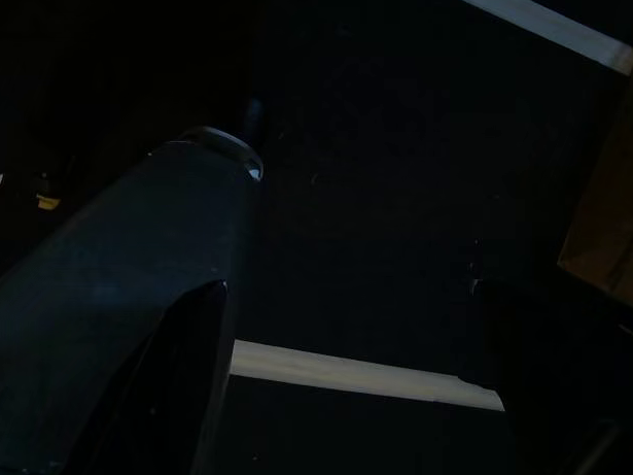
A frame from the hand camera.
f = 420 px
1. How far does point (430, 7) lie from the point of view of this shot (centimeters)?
Close to 48.1 centimeters.
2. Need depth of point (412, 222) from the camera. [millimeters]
Point (412, 222) sits about 549 millimeters away.
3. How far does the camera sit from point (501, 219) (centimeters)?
Approximately 56.9 centimeters.
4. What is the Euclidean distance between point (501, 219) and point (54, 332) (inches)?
Just about 22.5 inches.
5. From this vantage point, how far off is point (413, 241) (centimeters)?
Maybe 55.5 centimeters.
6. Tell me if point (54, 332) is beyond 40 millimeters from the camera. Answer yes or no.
yes
